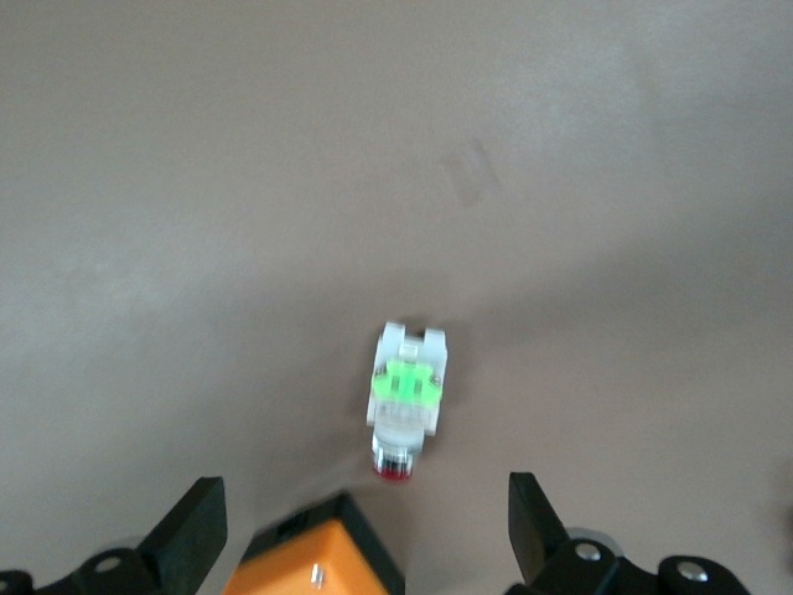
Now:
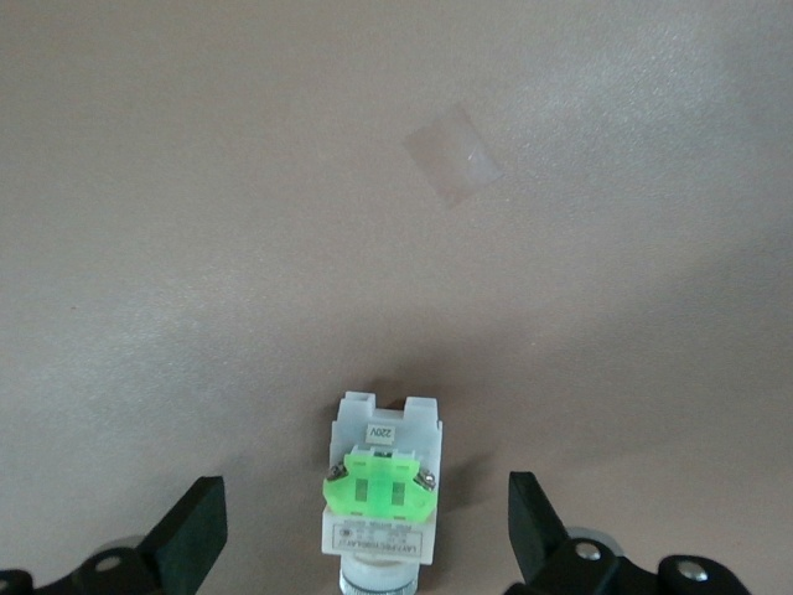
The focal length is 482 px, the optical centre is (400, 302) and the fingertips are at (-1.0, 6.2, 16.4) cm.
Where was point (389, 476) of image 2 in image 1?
[413, 376]
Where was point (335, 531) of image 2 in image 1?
[376, 407]
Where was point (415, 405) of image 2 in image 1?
[431, 334]
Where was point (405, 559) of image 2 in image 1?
[418, 427]
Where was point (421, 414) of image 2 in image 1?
[435, 340]
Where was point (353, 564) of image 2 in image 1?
[383, 428]
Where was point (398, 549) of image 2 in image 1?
[414, 421]
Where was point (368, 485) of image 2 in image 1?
[400, 380]
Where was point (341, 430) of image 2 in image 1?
[383, 345]
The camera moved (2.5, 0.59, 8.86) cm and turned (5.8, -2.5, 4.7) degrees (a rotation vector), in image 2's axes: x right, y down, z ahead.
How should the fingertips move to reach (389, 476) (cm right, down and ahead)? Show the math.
In image 1: (413, 376)
Lens distortion: small
Corrected for the turn = (413, 376) rotated by (-5.8, 2.5, -4.7) degrees = (443, 425)
Disparity in x = 443 - 389 = 54 px
Pixels from centre = 443 - 400 = 43 px
Depth = (focal length × move right - pixels from centre × move ahead) / disparity = (482 × 2.5 - 43 × 8.86) / 54 = (1205 - 380.98) / 54 = 824.02 / 54 = 15.3 cm
Right of the camera = (x - centre x) × depth / focal length = (389 - 400) × 15.3 / 482 = -0.3 cm
Down from the camera = (y - centre y) × depth / focal length = (476 - 302) × 15.3 / 482 = 5.5 cm
From the fingertips = (right, down, depth) - fingertips = (-0.3, 5.5, 15.3) - (-1.0, 6.2, 16.4) = (0.7, -0.7, -1.1) cm
Is that point where the fingertips would close? yes
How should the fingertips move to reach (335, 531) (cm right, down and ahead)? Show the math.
In image 1: (376, 407)
Lens distortion: small
Corrected for the turn = (376, 407) rotated by (-5.8, 2.5, -4.7) degrees = (408, 460)
Disparity in x = 408 - 335 = 73 px
Pixels from centre = 408 - 400 = 8 px
Depth = (focal length × move right - pixels from centre × move ahead) / disparity = (482 × 2.5 - 8 × 8.86) / 73 = (1205 - 70.88) / 73 = 1134.12 / 73 = 15.5 cm
Right of the camera = (x - centre x) × depth / focal length = (335 - 400) × 15.5 / 482 = -2.1 cm
Down from the camera = (y - centre y) × depth / focal length = (531 - 302) × 15.5 / 482 = 7.4 cm
From the fingertips = (right, down, depth) - fingertips = (-2.1, 7.4, 15.5) - (-1.0, 6.2, 16.4) = (-1.1, 1.2, -0.9) cm
Is that point where the fingertips would close? maybe
